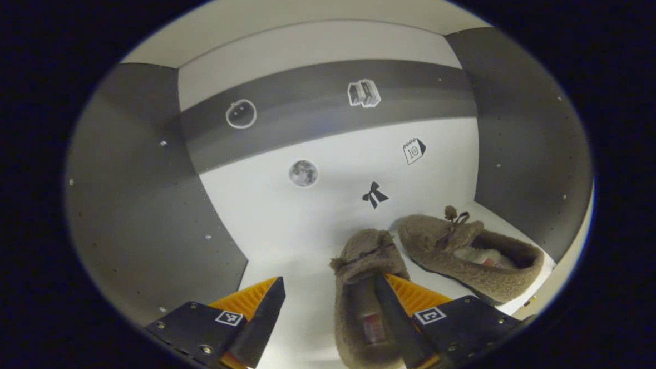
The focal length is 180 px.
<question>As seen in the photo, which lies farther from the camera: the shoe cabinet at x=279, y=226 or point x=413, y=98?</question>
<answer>Looks like the shoe cabinet at x=279, y=226.</answer>
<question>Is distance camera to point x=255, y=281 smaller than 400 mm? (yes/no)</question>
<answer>yes</answer>
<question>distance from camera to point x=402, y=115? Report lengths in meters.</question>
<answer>That's 0.227 m.</answer>
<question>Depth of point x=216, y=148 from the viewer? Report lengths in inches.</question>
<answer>Depth: 8.4 in.</answer>
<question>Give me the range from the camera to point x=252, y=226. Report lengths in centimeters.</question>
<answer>Roughly 26.7 cm from the viewpoint.</answer>
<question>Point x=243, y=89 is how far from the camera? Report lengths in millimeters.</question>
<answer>Close to 188 mm.</answer>
